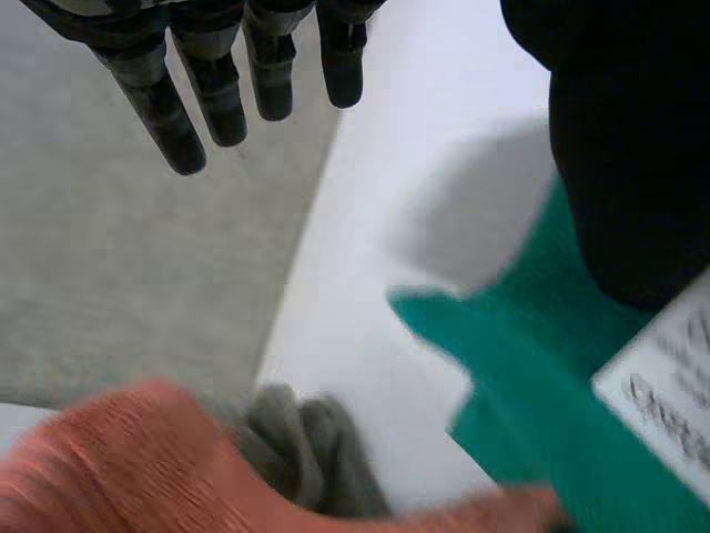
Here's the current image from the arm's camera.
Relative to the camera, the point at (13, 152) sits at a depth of 45.9 centimetres.
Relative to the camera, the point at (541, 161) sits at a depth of 17.9 centimetres.
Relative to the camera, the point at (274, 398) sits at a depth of 24.9 centimetres.
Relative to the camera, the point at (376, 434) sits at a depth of 23.9 centimetres.
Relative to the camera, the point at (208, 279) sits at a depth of 54.9 centimetres.
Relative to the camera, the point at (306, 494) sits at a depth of 19.6 centimetres.
